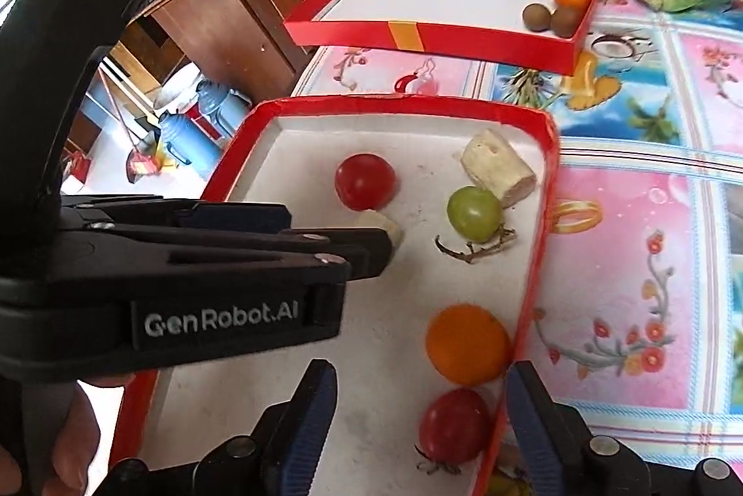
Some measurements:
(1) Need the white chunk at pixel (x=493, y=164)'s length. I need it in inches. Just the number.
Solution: 1.5
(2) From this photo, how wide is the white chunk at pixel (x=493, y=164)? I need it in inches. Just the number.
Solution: 1.0
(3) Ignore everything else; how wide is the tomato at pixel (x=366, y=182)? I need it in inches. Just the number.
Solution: 1.3
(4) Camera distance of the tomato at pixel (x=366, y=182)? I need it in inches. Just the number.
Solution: 8.1
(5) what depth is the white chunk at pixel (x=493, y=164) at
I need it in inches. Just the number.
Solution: 7.5
